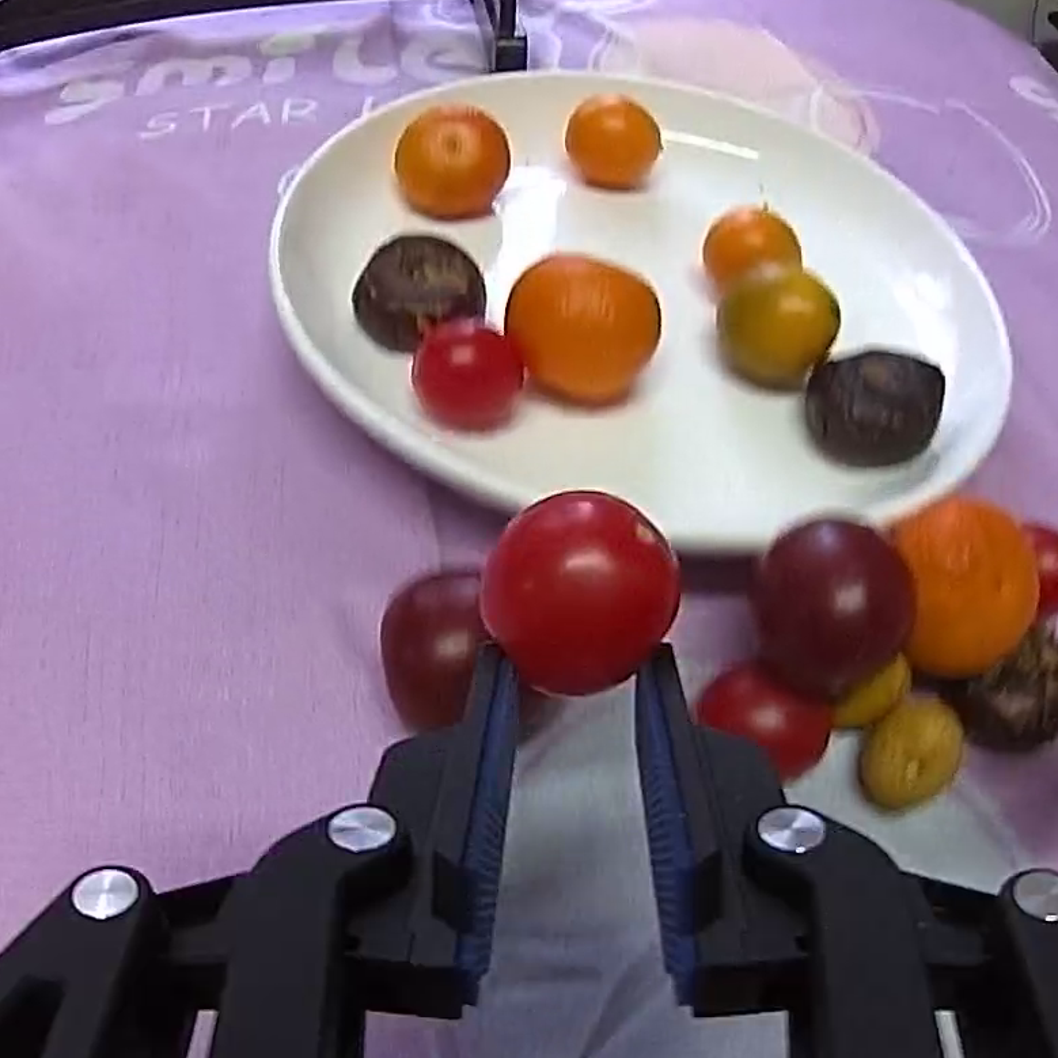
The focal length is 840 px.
[request] How wide is the red tomato at pixel 580,588, so I know how far to open the claw?
[reply] 1.1 in
[request] Figure out whether the red tomato at pixel 580,588 or the white plate at pixel 856,170 is nearer the camera.
[reply] the red tomato
[request] Between the white plate at pixel 856,170 and the red tomato at pixel 580,588, what's the distance?
[reply] 11.5 in
